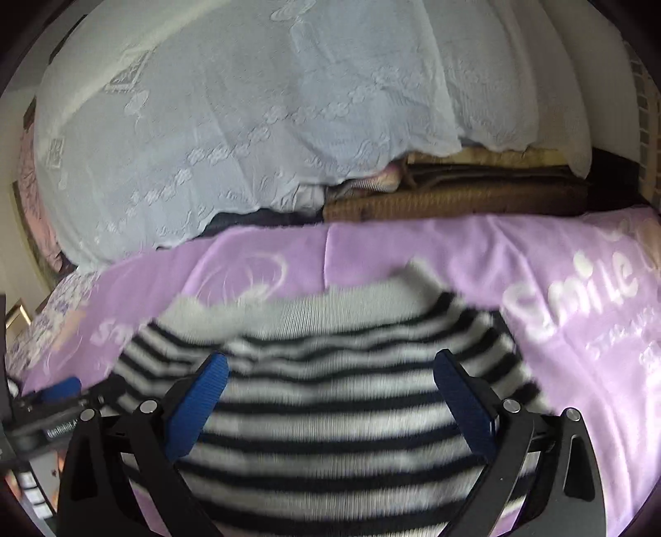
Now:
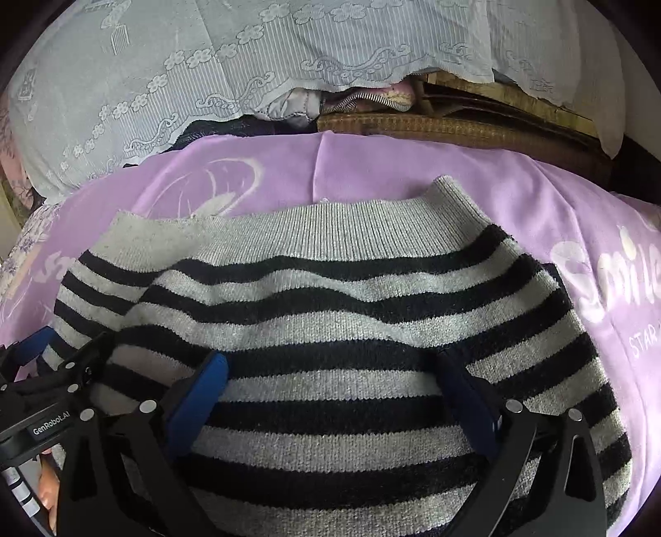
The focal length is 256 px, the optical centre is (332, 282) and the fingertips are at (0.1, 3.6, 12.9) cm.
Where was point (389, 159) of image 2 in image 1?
[377, 247]
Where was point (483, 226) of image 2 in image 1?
[439, 293]
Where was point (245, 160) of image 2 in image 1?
[272, 256]
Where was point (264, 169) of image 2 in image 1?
[288, 264]
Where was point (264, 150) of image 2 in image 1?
[286, 246]
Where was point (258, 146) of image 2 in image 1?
[280, 241]
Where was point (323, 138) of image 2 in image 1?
[329, 233]
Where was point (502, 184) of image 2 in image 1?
[461, 253]
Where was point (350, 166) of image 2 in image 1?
[349, 256]
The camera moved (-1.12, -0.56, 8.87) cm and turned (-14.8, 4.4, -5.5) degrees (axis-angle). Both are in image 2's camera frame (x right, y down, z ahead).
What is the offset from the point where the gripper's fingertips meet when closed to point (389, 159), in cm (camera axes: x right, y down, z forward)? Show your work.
Match in image 1: (377, 247)
Lens distortion: too large to triangulate
Depth by eye ≈ 20.7 cm
Right of the camera ≈ 5.1 cm
Down from the camera ≈ -11.0 cm
Offset = (right, down, depth) − fingertips = (5.1, -11.0, 20.7) − (0.1, 3.6, 12.9) = (5.0, -14.6, 7.8) cm
Is that point where the fingertips would close? no
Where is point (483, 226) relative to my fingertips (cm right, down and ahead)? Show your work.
Match in image 1: (439, 293)
Lens distortion: too large to triangulate
Depth by eye ≈ 13.8 cm
Right of the camera ≈ 9.4 cm
Down from the camera ≈ -3.5 cm
Offset = (right, down, depth) − fingertips = (9.4, -3.5, 13.8) − (0.1, 3.6, 12.9) = (9.3, -7.1, 0.9) cm
Is that point where the fingertips would close? no
